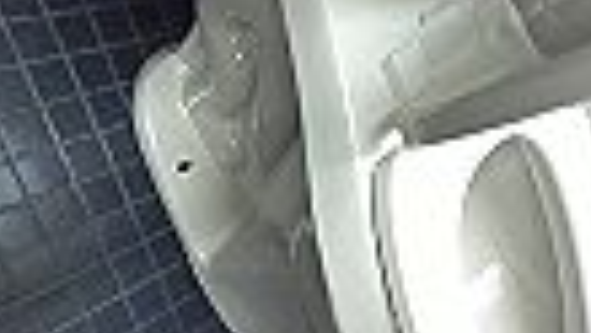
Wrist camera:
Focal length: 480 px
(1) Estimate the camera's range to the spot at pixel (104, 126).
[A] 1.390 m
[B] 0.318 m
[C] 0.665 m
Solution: [C]
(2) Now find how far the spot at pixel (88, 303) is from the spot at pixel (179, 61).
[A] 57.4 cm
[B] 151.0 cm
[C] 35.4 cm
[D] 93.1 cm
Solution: [C]
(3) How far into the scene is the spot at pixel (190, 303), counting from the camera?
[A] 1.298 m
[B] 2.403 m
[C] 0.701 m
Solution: [C]
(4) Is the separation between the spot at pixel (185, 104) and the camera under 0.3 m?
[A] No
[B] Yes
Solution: [A]
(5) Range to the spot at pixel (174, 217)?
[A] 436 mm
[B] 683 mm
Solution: [B]
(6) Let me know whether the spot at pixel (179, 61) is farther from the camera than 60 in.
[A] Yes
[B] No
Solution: [B]
